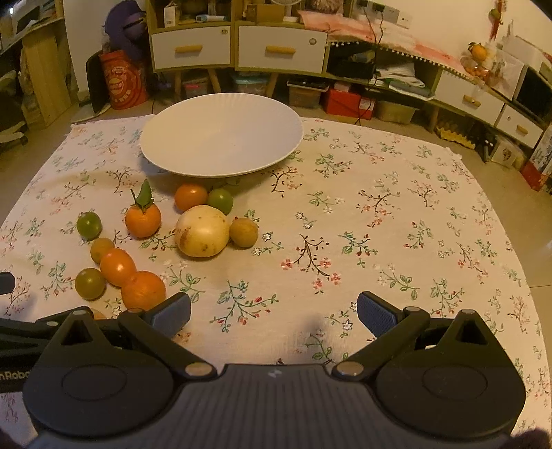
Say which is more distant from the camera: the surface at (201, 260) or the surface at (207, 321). surface at (201, 260)
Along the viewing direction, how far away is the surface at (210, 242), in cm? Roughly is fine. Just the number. 21
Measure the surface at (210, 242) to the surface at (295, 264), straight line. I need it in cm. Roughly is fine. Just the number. 8
